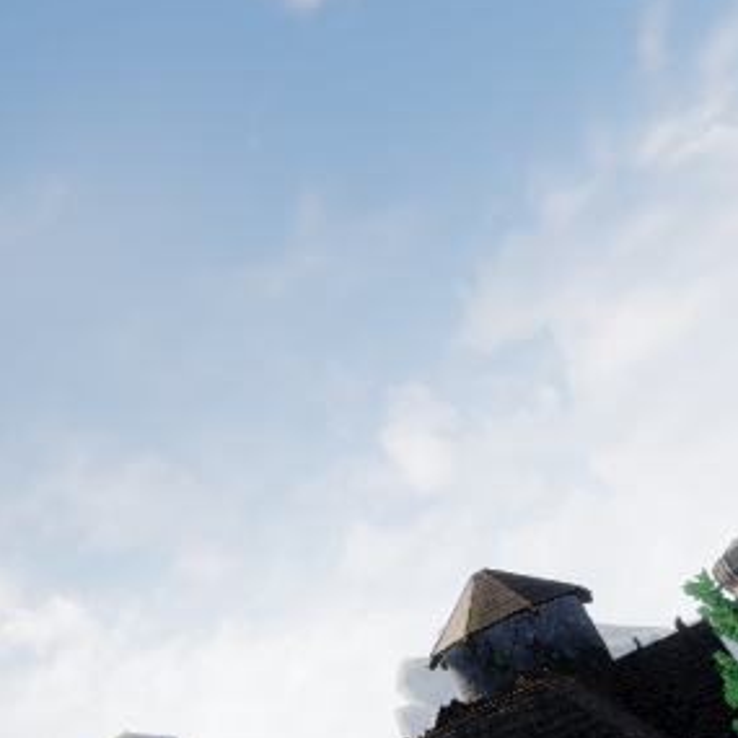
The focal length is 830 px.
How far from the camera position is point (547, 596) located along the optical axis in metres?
29.4

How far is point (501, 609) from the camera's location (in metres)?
29.3

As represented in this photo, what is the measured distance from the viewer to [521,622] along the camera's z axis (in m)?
29.0

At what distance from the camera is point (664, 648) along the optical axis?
28489 millimetres

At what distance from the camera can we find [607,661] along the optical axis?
29.3m
